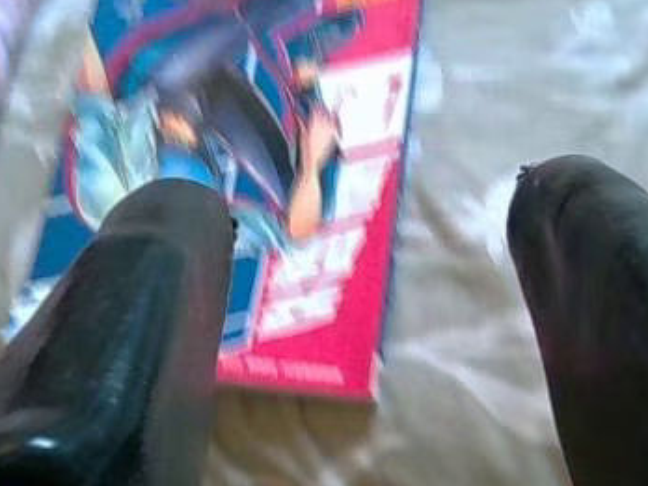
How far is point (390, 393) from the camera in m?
0.29

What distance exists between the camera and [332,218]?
12.48 inches

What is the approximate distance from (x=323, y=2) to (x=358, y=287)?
13.8 centimetres

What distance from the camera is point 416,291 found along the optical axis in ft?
1.01

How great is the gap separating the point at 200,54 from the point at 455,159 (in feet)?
0.41

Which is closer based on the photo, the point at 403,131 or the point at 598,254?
the point at 598,254

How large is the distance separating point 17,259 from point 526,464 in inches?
9.11

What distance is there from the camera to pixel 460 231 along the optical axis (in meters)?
0.31

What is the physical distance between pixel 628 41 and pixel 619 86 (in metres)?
0.02

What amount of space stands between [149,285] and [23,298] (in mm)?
275

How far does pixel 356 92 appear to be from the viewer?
1.107 ft

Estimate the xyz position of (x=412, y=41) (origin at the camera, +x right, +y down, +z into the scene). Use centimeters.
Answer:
(4.0, -9.0, 34.2)

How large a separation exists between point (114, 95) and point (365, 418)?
0.593ft

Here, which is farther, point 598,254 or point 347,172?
point 347,172

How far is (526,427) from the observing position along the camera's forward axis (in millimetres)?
285

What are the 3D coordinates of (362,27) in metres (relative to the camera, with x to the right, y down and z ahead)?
(0.018, -0.098, 0.345)

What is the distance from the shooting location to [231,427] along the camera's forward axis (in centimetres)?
30.1

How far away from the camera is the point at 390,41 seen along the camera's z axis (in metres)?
0.34

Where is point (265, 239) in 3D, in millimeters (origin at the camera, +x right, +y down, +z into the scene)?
(-25, -1, 315)

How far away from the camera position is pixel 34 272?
1.030ft

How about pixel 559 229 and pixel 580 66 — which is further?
pixel 580 66
